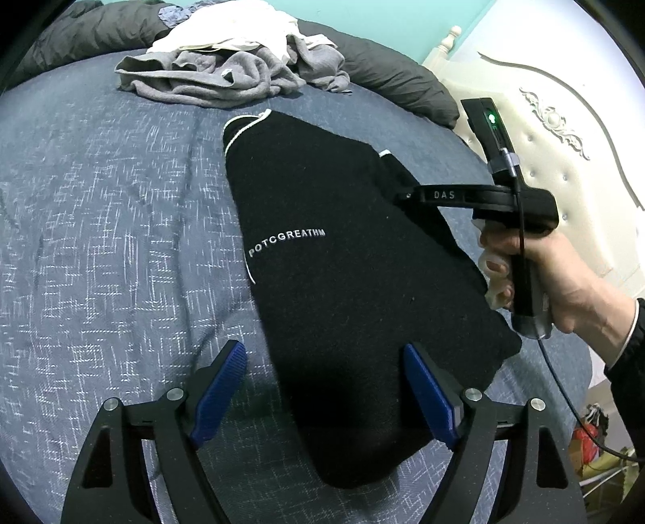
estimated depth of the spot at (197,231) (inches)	6.1
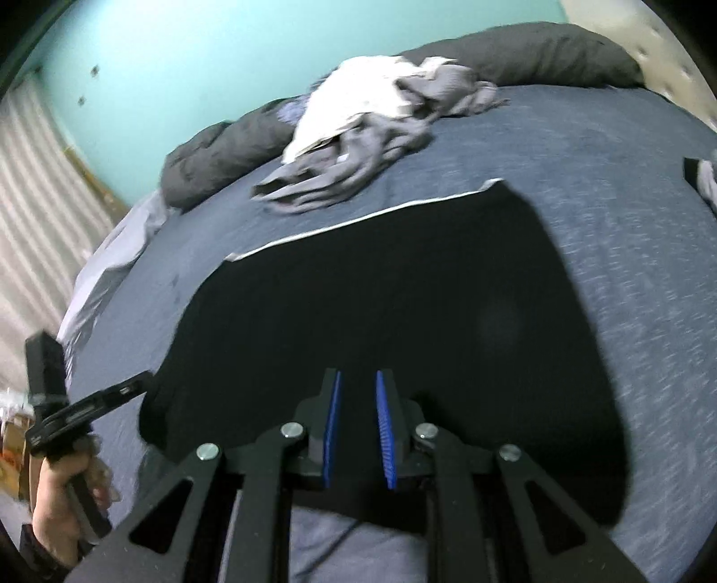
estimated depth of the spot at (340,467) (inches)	6.1
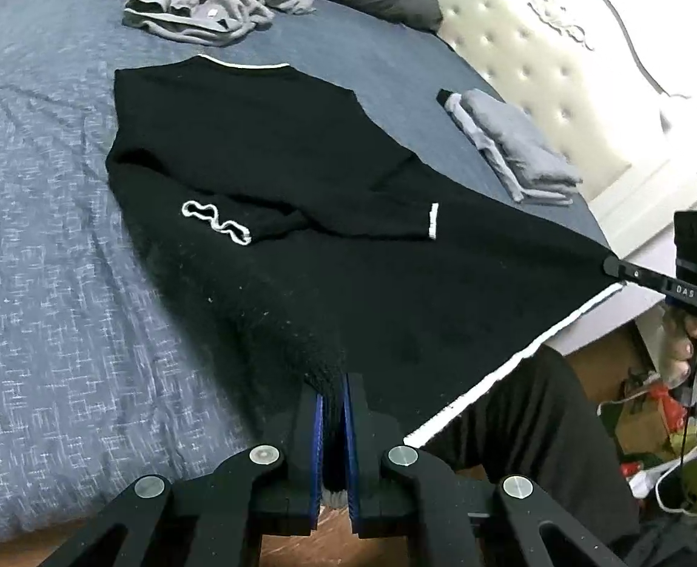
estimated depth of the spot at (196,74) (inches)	18.0
